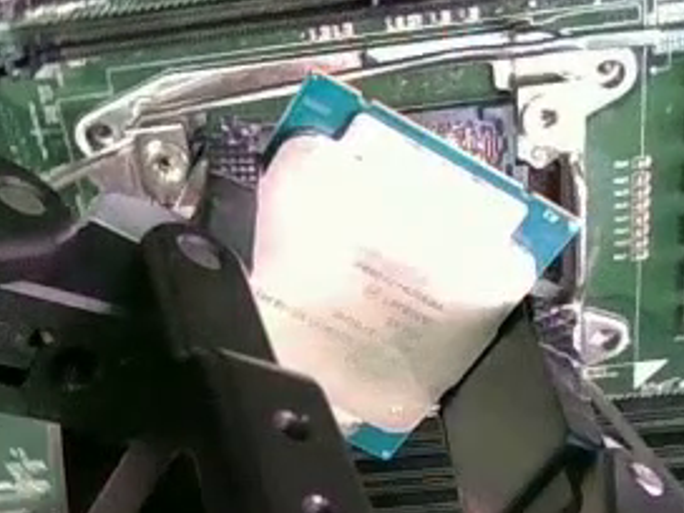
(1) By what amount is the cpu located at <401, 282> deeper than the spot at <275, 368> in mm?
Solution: 52
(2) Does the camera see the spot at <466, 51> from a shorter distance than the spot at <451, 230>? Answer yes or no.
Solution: no
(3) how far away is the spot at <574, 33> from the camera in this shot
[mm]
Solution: 181
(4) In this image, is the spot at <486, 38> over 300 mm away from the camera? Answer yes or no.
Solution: no
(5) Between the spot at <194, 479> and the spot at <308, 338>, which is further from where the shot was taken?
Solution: spot at <308, 338>
